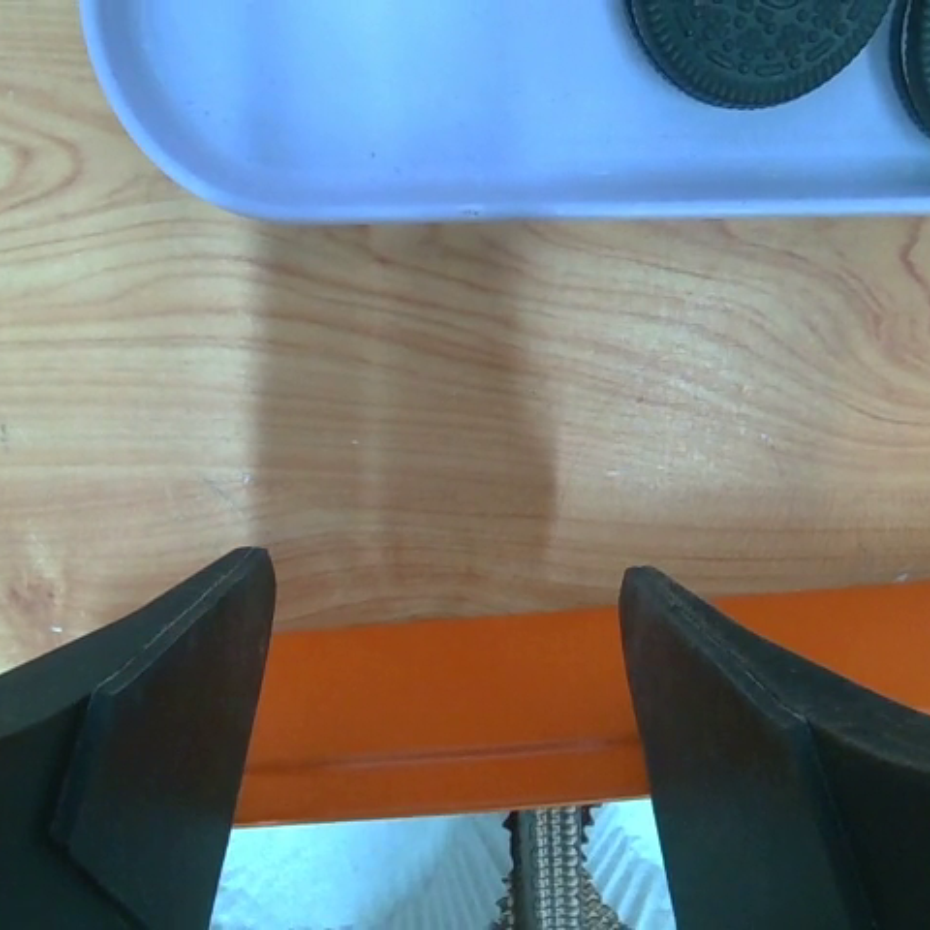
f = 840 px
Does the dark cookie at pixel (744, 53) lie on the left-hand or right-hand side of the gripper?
right
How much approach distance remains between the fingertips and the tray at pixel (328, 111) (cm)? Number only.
7.0
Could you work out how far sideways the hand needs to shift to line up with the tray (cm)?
2.2 to the left
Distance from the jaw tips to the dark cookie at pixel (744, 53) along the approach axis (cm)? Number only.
6.6
